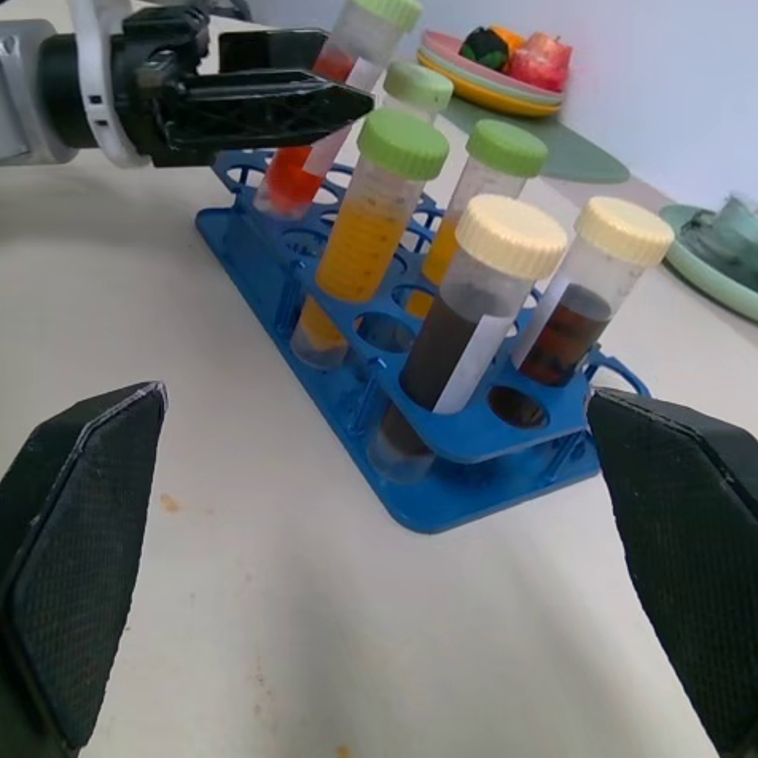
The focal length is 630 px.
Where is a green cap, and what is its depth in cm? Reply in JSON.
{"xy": [398, 140], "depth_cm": 23.8}
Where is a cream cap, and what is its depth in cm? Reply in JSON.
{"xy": [515, 239], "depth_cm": 19.4}
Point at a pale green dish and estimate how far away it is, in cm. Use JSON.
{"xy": [703, 276], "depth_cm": 50.8}
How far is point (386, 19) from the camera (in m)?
0.27
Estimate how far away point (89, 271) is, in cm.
31.7
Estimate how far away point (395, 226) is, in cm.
26.6
